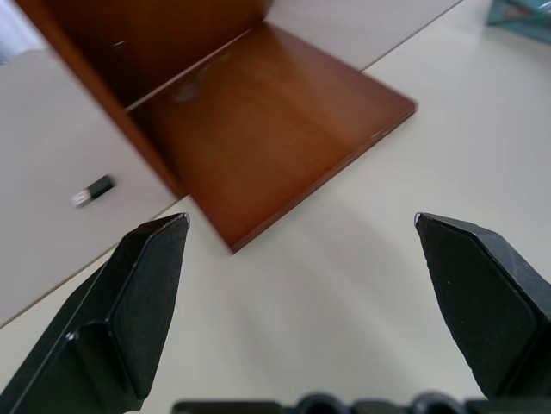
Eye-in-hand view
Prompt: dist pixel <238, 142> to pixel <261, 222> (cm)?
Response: Estimated: 8.1 centimeters.

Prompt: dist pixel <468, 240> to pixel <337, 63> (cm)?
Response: Estimated: 25.9 centimeters.

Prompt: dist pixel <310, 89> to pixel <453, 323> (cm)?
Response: Estimated: 24.8 centimeters.

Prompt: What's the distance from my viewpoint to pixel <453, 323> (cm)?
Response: 8.3 centimeters, roughly.

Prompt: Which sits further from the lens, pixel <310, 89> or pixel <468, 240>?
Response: Pixel <310, 89>, by depth.

